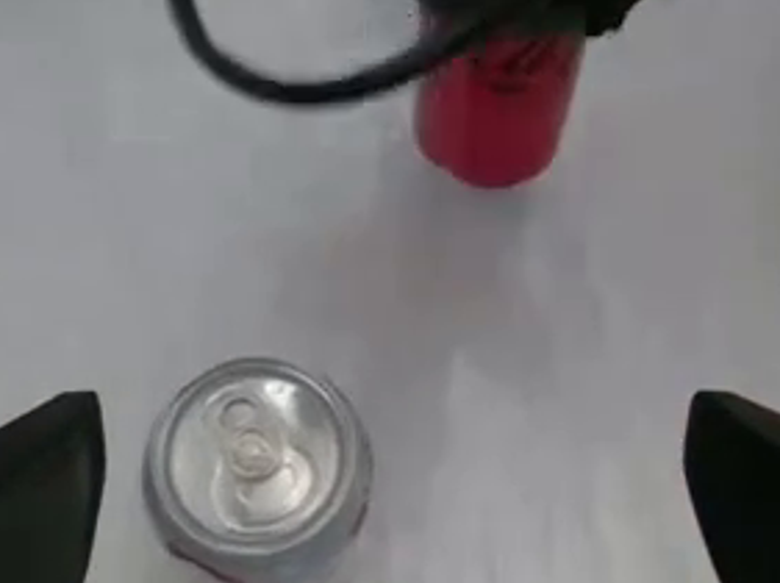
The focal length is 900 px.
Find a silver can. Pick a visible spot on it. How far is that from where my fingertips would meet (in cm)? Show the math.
Where the fingertips would meet: at (408, 447), depth ≈ 10.9 cm
Silver can: at (259, 462), depth ≈ 24.3 cm
Forward = object depth - fingertip depth = 24.3 - 10.9 = 13.4 cm
Right of the fingertips ≈ -2.7 cm
Down from the fingertips ≈ 2.7 cm
Total distance = √(forward² + right² + down²) = √(13.4² + (-2.7)² + 2.7²) = 13.9 cm
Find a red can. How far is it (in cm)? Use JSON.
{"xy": [495, 101], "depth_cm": 33.9}
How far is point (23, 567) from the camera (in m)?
0.09
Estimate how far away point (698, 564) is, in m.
0.35
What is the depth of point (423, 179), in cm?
42.4
